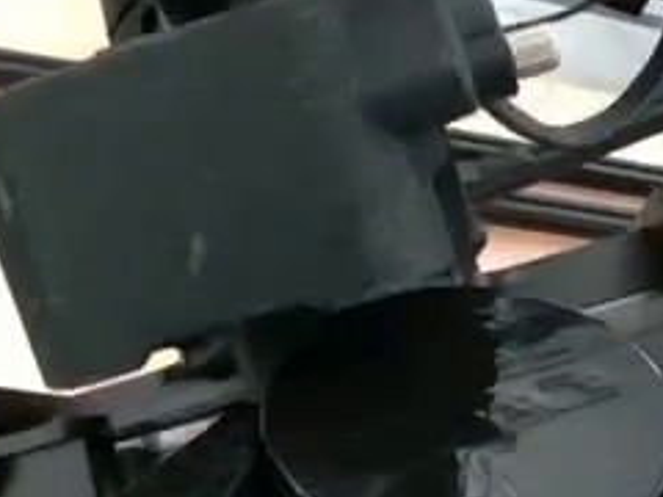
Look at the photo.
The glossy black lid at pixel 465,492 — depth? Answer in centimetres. 8.3 cm
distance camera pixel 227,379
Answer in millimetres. 150 mm
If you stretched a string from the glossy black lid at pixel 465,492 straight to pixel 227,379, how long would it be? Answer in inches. 2.9 in
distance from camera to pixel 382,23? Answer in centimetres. 9.3 cm
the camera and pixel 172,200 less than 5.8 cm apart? No
